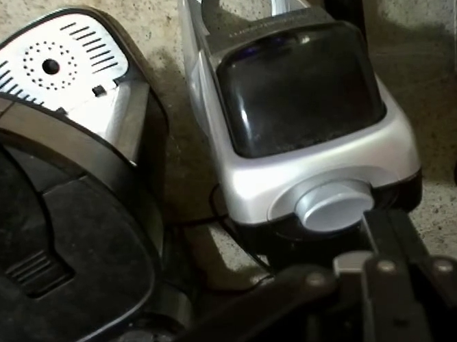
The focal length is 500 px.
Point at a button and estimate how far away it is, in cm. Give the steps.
Pixel: (336, 205)
Endpoints: (296, 215), (372, 196)
Apparent size = sqrt((372 - 296)^2 + (215 - 196)^2) = 78 px
Real size: about 4.0 cm
Depth = focal length * real size / apparent size = 500 * 4.0 / 78 = 25.6 cm
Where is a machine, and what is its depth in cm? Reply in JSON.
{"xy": [302, 89], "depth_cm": 25.3}
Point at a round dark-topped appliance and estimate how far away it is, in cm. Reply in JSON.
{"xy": [29, 230], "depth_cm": 33.7}
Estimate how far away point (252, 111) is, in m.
0.253
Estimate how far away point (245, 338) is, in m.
0.099
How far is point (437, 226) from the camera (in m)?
0.828
